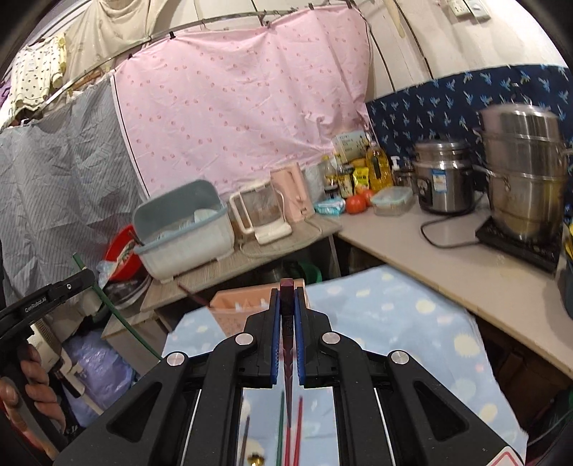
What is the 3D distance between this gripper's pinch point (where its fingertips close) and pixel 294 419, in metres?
0.292

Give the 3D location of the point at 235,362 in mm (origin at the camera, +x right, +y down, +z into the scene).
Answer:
(-17, 38, 62)

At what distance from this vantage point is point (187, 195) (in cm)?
86.1

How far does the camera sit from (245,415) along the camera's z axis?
0.299 m

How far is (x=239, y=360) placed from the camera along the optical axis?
2.57 inches

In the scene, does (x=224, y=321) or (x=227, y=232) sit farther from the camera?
(x=227, y=232)

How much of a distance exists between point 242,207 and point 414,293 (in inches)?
26.58

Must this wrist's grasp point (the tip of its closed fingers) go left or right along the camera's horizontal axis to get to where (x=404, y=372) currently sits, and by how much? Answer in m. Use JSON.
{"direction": "right", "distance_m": 0.034}

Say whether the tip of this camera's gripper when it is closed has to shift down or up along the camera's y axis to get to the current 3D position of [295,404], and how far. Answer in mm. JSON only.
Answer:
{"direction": "down", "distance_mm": 241}

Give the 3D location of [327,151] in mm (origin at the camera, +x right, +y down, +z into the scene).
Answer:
(218, -498, 1151)

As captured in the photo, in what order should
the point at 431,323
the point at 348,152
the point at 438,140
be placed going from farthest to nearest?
the point at 348,152, the point at 438,140, the point at 431,323

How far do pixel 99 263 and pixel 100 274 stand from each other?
0.069 m

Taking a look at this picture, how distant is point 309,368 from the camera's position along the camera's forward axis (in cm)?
6.2

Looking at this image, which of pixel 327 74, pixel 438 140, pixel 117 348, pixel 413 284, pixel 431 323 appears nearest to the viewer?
pixel 431 323

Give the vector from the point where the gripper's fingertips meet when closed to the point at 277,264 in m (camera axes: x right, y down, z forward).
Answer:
(-0.046, 0.059, 0.792)

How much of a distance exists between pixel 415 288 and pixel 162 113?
1.167 meters

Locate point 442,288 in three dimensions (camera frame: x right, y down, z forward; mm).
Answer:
(338, 104, 395)

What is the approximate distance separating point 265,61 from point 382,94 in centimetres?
69.6

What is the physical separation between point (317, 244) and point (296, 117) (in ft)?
2.148

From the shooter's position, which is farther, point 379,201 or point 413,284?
point 379,201

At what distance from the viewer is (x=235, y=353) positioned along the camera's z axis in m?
0.065

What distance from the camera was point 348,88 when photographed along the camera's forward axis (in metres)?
0.993

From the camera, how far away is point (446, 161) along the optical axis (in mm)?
559

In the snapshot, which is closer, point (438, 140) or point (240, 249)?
point (438, 140)

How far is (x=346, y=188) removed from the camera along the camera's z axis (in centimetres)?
108.3

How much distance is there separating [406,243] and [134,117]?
1220 mm

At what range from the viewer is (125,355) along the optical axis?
726mm
